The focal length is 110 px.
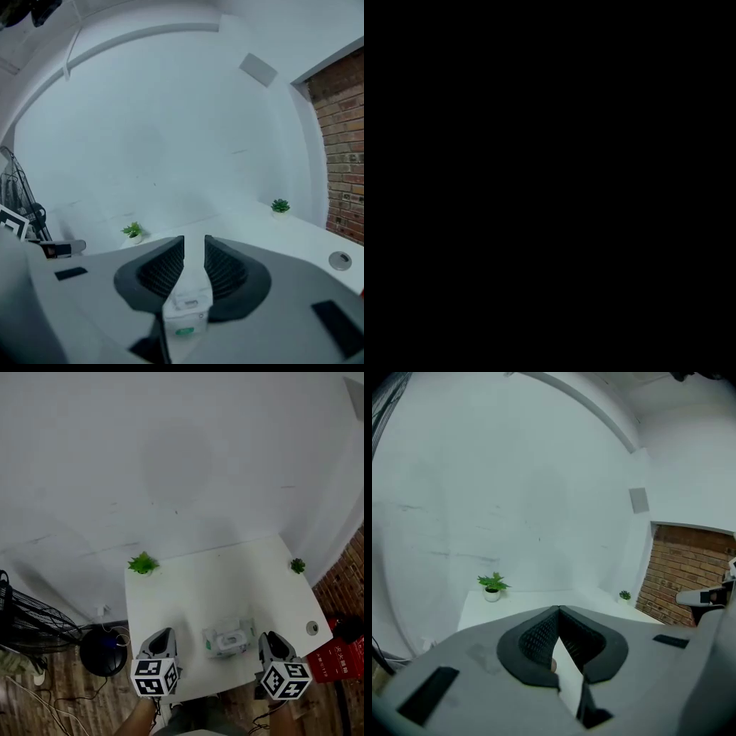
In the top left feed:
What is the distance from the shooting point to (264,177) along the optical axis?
1.804ft

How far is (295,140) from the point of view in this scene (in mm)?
440

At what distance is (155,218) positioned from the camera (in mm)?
570

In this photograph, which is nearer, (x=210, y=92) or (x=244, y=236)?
(x=244, y=236)

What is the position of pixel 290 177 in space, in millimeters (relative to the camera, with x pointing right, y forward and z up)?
(671, 529, 29)

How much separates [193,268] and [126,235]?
1.459 ft

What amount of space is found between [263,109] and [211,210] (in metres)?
0.675

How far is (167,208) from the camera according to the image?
56.6 cm

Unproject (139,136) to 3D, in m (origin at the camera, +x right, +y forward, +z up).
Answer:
(-0.213, 0.532, 0.222)

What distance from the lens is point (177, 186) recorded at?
1.824 feet

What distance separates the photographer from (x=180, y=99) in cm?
51.4

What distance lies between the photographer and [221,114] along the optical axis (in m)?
0.521

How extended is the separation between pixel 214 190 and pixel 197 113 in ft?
1.323

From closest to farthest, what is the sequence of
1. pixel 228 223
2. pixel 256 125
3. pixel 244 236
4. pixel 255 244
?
pixel 255 244, pixel 244 236, pixel 228 223, pixel 256 125

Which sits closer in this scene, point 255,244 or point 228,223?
point 255,244

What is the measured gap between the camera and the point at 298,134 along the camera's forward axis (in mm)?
409

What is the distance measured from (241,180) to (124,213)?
2.112ft

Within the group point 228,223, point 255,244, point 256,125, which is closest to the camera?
point 255,244

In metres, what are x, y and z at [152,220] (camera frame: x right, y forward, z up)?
(-0.155, 0.571, -0.195)

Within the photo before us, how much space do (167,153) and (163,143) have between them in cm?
5.3

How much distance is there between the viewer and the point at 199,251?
14.13 inches

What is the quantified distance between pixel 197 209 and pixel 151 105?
58.3 cm

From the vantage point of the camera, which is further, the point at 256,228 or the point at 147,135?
the point at 147,135
